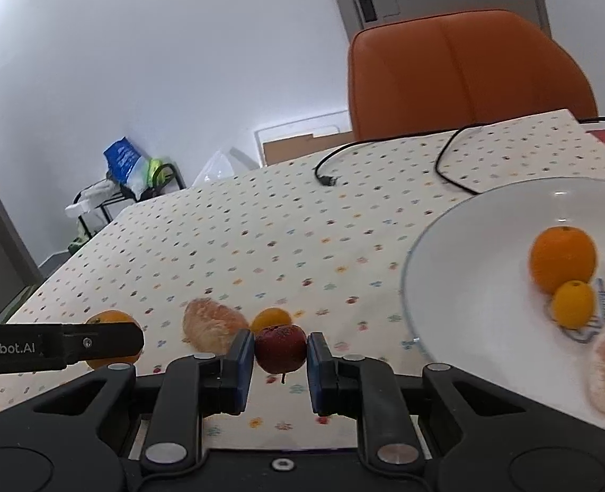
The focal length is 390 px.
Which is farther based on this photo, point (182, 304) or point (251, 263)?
point (251, 263)

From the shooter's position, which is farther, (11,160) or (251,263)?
(11,160)

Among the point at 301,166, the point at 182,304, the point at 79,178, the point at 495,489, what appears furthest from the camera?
the point at 79,178

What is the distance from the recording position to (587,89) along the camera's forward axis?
1.740ft

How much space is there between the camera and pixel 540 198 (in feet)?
0.790

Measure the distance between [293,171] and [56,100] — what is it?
2.039 meters

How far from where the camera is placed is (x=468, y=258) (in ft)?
0.763

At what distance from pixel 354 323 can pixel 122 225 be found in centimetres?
43.3

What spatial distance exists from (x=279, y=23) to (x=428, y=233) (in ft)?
5.191

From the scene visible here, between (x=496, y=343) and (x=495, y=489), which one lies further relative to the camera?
(x=496, y=343)

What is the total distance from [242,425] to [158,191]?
5.821 ft

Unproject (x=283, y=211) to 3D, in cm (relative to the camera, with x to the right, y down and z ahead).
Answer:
(-2.0, -3.6, 41.1)

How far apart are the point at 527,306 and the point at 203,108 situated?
5.919ft

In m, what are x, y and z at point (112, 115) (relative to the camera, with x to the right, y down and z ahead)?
(-1.000, -0.694, 1.841)

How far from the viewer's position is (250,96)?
1697 millimetres

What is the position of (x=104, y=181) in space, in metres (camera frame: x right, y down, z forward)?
(-1.042, -0.344, 1.889)

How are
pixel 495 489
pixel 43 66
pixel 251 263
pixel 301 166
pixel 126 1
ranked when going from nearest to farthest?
pixel 495 489 → pixel 251 263 → pixel 301 166 → pixel 126 1 → pixel 43 66

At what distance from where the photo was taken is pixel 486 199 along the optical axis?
0.251 metres

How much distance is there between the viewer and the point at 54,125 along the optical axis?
1.916m

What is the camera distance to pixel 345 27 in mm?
1450

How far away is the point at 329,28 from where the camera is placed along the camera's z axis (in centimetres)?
147.9

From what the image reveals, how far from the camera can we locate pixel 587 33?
961mm

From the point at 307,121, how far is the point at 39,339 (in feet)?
5.575
